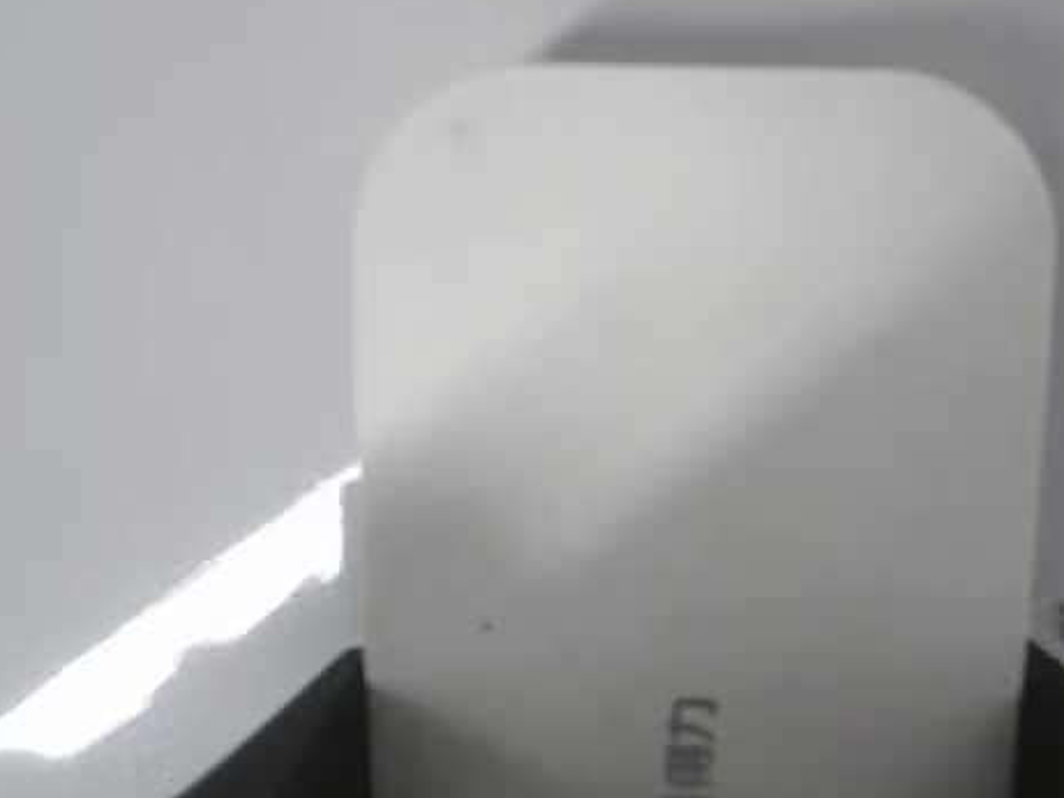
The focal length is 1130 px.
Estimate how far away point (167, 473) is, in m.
0.148
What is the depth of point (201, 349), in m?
0.144
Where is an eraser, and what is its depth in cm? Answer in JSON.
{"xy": [700, 568], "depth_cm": 10.2}
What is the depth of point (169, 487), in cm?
14.8
